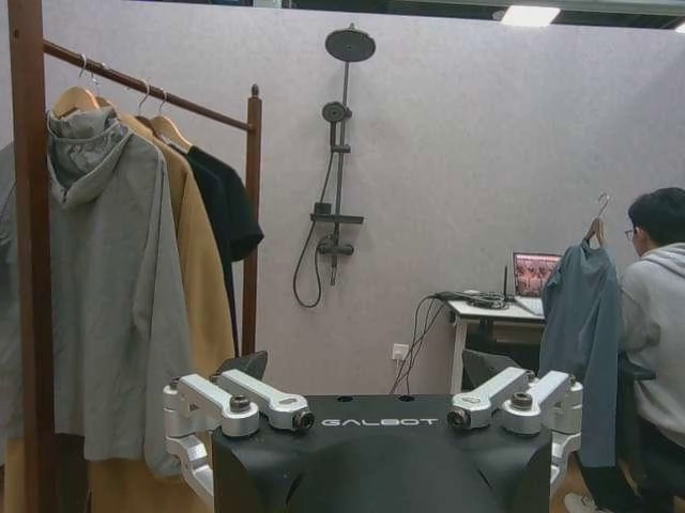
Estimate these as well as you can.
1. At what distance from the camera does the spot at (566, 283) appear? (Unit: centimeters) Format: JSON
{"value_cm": 156.1}
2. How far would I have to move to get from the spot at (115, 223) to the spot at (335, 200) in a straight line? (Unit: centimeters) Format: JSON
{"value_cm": 158.5}
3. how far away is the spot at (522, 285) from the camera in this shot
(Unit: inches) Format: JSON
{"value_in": 84.2}
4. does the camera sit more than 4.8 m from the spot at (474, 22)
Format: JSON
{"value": false}
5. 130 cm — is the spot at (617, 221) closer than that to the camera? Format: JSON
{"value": false}
